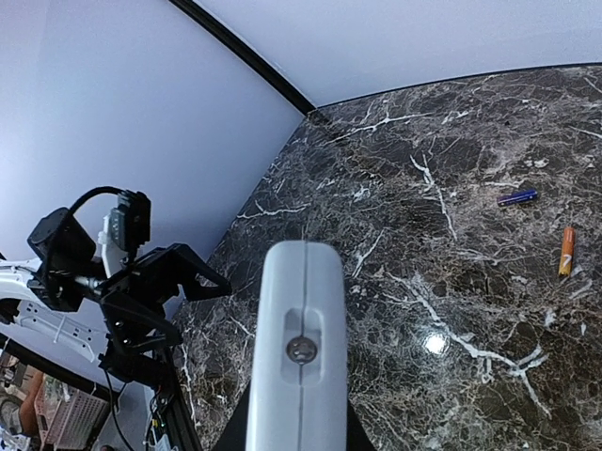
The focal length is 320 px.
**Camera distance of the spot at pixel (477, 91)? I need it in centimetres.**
39.1 centimetres

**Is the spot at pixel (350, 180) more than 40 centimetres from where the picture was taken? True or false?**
True

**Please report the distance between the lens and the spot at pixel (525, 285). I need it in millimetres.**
223 millimetres

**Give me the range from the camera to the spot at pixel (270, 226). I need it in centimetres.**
63.1 centimetres

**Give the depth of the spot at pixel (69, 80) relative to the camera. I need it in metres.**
0.592 metres

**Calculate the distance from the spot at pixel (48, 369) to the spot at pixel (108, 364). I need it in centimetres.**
36.2 centimetres

